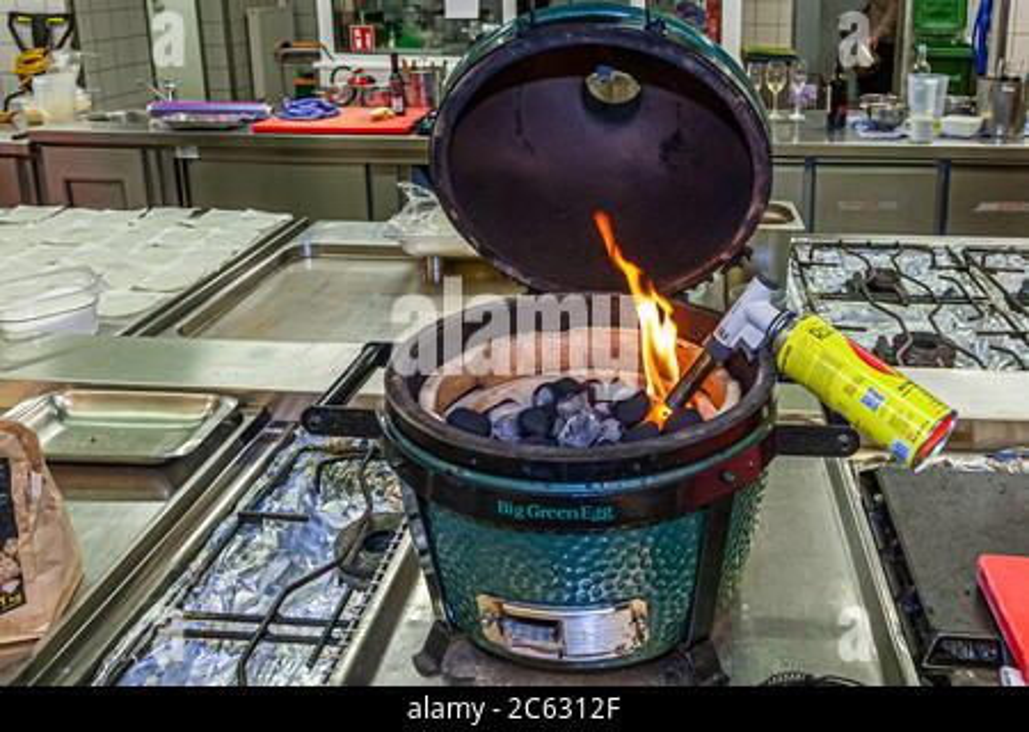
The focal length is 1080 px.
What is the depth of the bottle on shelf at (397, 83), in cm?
446.9
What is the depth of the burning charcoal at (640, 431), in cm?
101.9
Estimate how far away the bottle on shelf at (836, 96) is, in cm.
415.2
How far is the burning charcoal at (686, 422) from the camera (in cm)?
103.1
